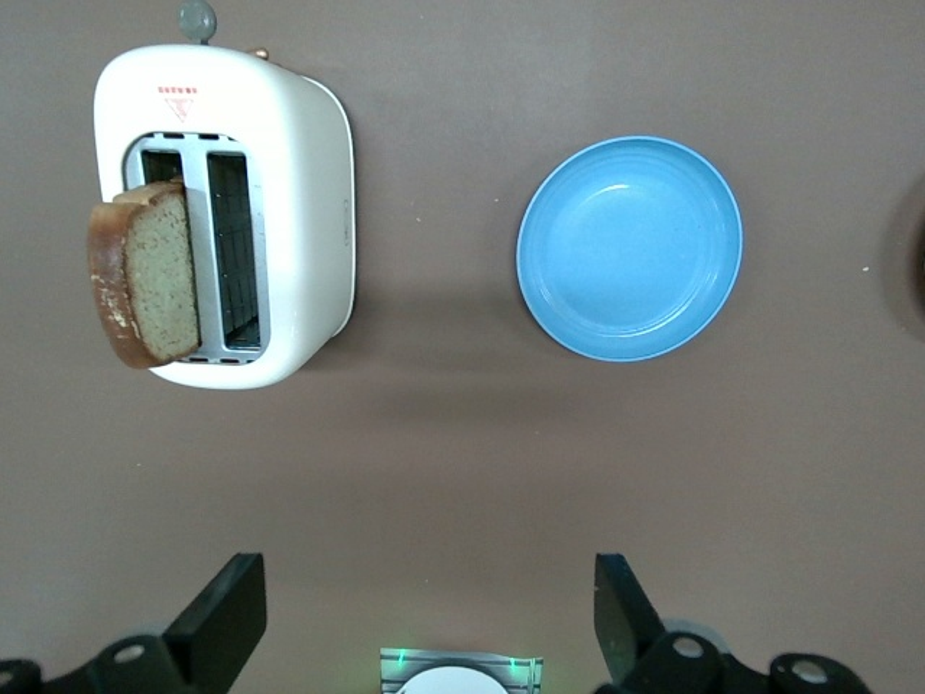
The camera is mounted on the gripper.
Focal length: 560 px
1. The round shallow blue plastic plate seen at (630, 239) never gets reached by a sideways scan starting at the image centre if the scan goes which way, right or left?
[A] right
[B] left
[B] left
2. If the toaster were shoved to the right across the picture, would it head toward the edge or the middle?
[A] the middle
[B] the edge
[A] the middle
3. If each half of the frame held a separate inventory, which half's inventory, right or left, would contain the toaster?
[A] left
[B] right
[A] left
